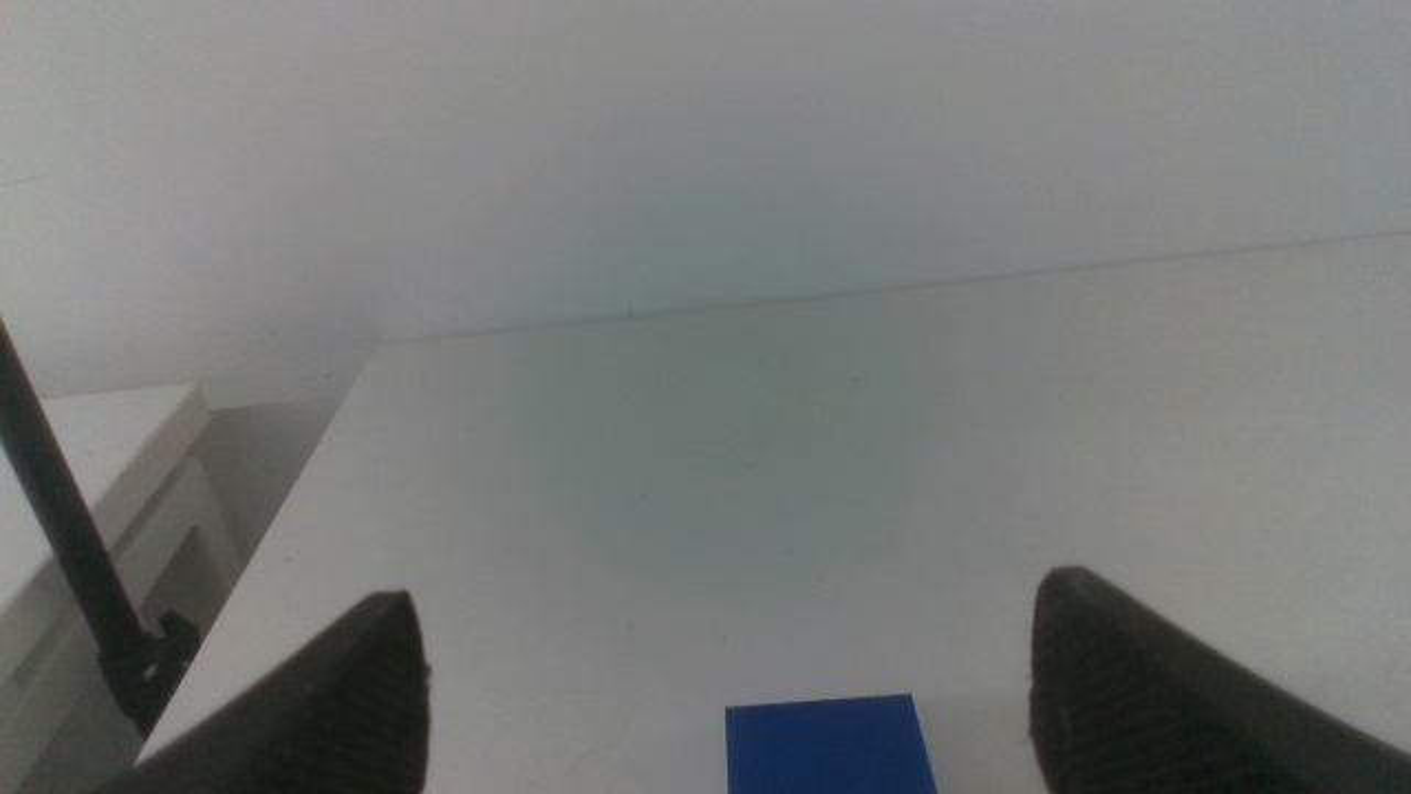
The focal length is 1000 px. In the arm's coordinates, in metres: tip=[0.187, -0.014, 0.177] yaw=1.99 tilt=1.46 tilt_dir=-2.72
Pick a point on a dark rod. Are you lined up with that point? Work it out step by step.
Dark rod: pixel (31, 448)
Going straight down, the gripper lands: below the picture
Gap right in the picture ≈ -0.302 m
Gap up in the picture ≈ 0.283 m
Picture right, in the arm's axes = (cos(yaw), sin(yaw)) = (cos(1.99), sin(1.99)) = (-0.407, 0.913)
Picture up, in the arm's axes = (-sin(yaw), cos(yaw)) = (-0.913, -0.407)
Move = gap right × picture right + gap up × picture up = -0.302 × (-0.407, 0.913) + 0.283 × (-0.913, -0.407) = (-0.135, -0.391) m
Goal = tip + move = (0.187, -0.014) + (-0.135, -0.391) = (0.052, -0.405) m
Length of the move = √((-0.135)² + (-0.391)²) = 0.414 m
Lined up (within 0.02 m)? 0.414 ≥ 0.02, so no
